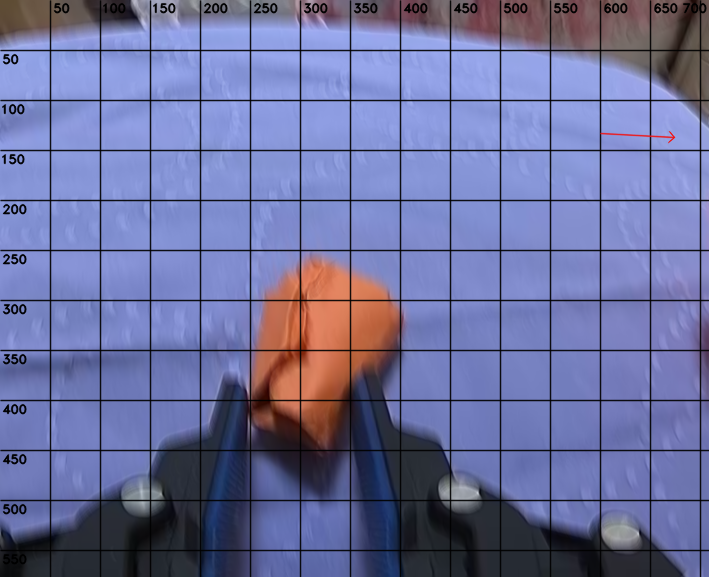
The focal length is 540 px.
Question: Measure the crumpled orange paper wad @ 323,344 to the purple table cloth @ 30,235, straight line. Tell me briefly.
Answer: Somewhere around 11.4 cm.

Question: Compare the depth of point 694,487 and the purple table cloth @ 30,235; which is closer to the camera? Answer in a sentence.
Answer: Point 694,487 sits closer.

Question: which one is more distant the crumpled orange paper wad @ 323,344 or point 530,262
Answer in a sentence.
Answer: Point 530,262 is the more distant one.

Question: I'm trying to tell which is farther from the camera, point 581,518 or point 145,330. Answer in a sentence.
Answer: Point 145,330 sits farther back.

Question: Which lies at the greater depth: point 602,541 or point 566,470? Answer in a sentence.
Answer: Point 566,470 is deeper.

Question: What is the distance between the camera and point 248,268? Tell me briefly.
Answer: Close to 16.5 cm.

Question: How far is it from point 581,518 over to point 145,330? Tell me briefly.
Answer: About 13.2 cm, straight-line.

